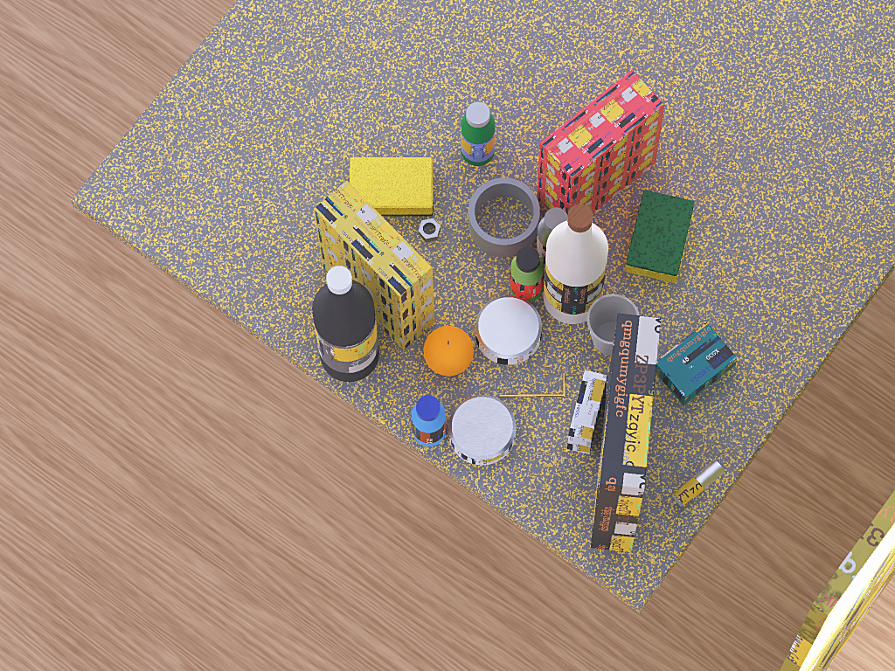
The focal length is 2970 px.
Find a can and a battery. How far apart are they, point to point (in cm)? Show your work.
Can: at (482, 430), depth ~ 373.2 cm
Battery: at (698, 483), depth ~ 372.2 cm
Gap in the image plane ~ 27.9 cm
Depth gap = 373.2 - 372.2 = 1.0 cm
Total distance = sqrt(gap in the image plane**2 + depth gap**2) = sqrt(27.9**2 + 1.0**2) = 27.9 cm
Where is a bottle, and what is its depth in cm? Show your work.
Location: (574, 266)
Edges: (546, 261), (606, 266)
Span in pixels = sqrt((606 - 546)**2 + (266 - 261)**2) = 60 px
Physical span ~ 7.4 cm
Depth = focal length * physical span / span in pixels = 2970 * 7.4 / 60 = 366.3 cm
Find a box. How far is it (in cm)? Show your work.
Location: (586, 411)
Edges: (577, 451), (596, 373)
Span in pixels = sqrt((596 - 577)**2 + (451 - 373)**2) = 80 px
Physical span ~ 10.3 cm
Depth = focal length * physical span / span in pixels = 2970 * 10.3 / 80 = 382.4 cm
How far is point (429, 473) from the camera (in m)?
4.54
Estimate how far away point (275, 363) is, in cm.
459.2
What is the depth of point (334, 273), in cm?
351.6
